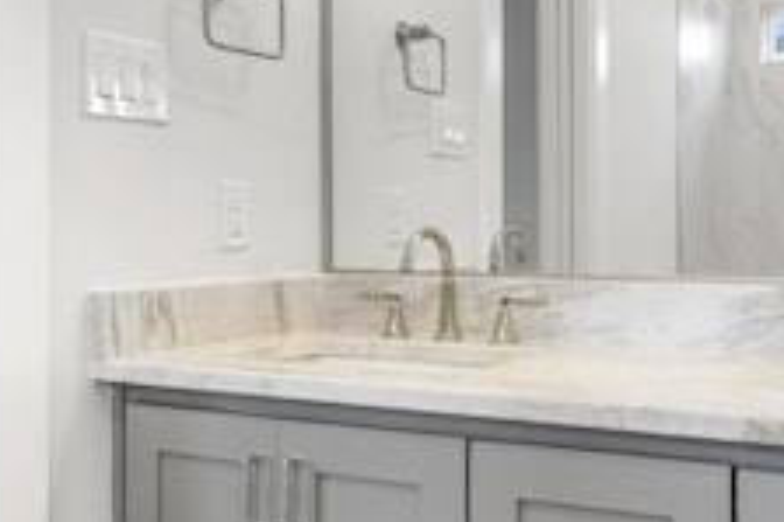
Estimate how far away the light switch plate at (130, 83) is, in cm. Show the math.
Edge pixels: (124, 33), (124, 122)
Physical size: about 13.6 cm
Apparent size = 122 - 33 = 89 px
Focal length: about 1060 px
Distance = focal length * physical size / apparent size = 1060 * 13.6 / 89 = 162.0 cm
